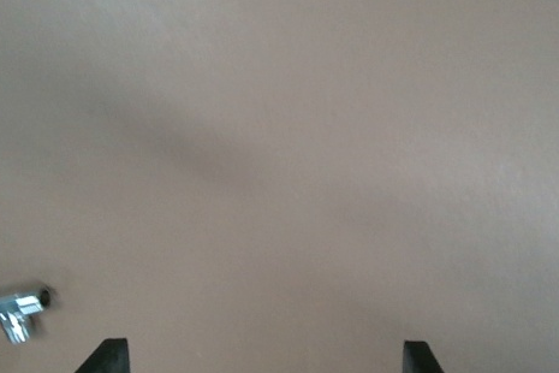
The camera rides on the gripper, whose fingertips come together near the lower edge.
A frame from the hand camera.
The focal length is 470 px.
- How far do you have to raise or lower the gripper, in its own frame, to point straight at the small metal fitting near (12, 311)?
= Down 45 mm
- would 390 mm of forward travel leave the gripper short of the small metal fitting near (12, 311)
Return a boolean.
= False
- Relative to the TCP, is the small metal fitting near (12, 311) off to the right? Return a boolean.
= False
